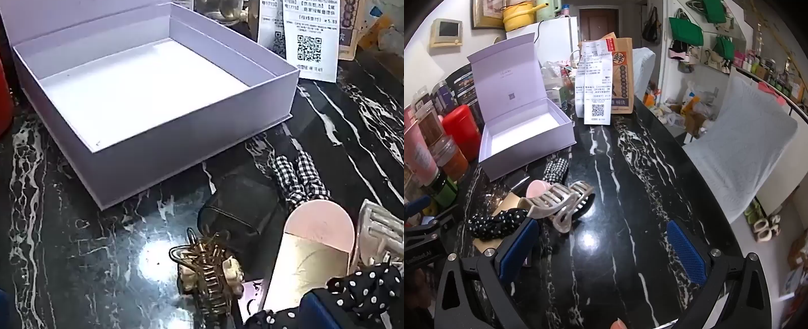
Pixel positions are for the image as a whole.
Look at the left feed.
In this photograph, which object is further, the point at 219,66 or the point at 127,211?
the point at 219,66

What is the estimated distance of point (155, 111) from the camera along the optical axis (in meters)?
0.354

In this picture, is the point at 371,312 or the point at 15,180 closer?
the point at 371,312

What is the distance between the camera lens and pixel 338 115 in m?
0.387

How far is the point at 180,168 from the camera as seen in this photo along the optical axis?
0.298 m

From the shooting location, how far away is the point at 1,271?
0.215 metres

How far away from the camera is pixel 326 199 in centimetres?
25.7

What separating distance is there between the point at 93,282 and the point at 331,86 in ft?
1.229

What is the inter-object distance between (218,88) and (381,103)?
225 millimetres

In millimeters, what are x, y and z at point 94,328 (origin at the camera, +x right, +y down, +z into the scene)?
(-66, 104, 198)

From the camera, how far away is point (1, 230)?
0.240 meters

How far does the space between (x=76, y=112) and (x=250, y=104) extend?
17.6cm

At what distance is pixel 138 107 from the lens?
356 mm

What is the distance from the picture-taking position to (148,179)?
0.280m

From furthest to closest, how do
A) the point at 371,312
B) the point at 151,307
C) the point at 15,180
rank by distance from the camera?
the point at 15,180 → the point at 151,307 → the point at 371,312

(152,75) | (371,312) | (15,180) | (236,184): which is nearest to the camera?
(371,312)

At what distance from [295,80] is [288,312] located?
9.77 inches

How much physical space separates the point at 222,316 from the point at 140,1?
0.384 metres

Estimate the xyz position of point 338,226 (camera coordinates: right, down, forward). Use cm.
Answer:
(9.3, 4.0, 22.1)

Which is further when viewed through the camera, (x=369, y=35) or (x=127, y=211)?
(x=369, y=35)

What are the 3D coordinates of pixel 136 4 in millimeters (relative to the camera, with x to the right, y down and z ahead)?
(-79, -208, 417)

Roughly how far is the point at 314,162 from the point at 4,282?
11.28 inches

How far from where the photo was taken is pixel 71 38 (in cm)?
38.4
